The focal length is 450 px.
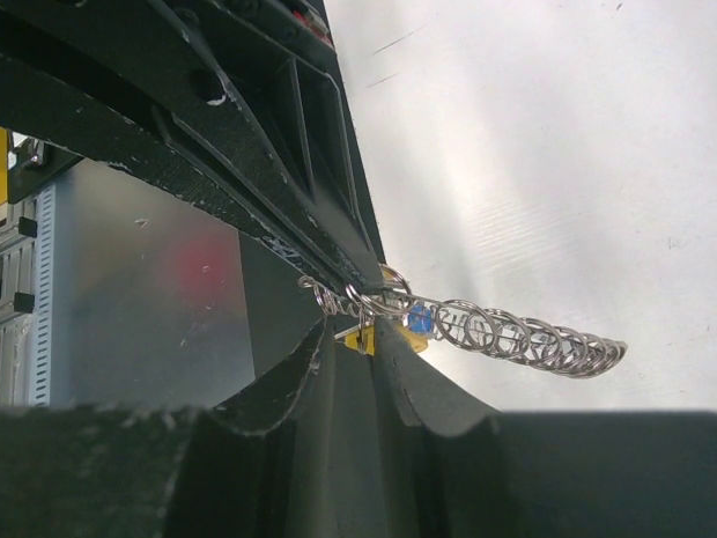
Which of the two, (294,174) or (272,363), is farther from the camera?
(272,363)

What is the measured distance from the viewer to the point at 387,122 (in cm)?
48.2

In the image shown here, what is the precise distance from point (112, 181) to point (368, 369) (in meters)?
0.485

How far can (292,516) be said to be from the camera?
0.210ft

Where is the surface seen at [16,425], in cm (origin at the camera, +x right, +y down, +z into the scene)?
(-2.5, 1.1, 3.3)

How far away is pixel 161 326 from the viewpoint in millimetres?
538

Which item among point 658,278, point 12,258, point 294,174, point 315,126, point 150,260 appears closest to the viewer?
point 294,174

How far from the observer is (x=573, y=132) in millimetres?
397

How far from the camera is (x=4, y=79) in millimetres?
99

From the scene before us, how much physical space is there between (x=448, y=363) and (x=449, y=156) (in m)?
0.199

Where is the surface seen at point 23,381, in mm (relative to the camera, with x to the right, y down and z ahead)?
(-468, 157, 620)

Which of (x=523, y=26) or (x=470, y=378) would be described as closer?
(x=470, y=378)

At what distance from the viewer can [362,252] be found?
14.9 centimetres

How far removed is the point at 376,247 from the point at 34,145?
59.3 cm

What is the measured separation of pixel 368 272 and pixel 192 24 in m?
0.085

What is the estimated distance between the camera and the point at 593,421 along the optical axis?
3.3cm

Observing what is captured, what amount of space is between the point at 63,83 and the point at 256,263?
15.83 inches

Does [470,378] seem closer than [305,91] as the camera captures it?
No

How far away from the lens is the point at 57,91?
105 millimetres

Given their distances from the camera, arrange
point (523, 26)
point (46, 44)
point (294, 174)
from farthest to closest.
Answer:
point (523, 26), point (294, 174), point (46, 44)

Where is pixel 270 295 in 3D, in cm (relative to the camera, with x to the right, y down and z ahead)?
(-9.5, 2.9, 48.4)

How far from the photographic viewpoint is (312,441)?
2.89 inches

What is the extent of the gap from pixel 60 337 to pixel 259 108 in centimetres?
62.1
